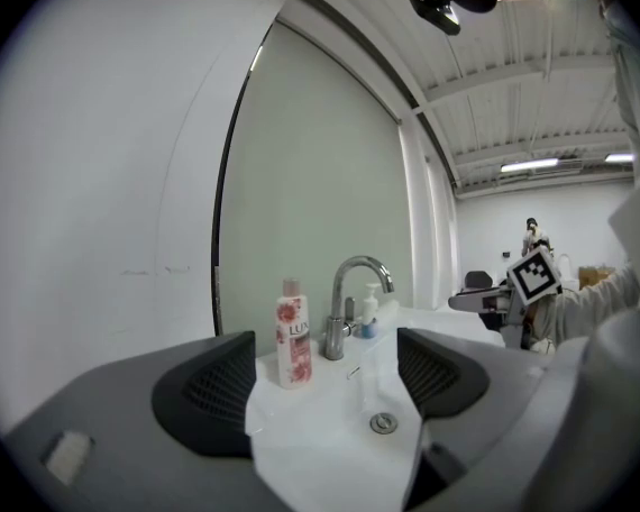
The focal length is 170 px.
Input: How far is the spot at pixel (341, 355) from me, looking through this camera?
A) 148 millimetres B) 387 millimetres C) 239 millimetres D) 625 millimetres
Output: B) 387 millimetres
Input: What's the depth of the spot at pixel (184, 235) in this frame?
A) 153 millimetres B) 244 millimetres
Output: B) 244 millimetres
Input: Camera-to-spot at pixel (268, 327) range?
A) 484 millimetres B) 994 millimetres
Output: A) 484 millimetres
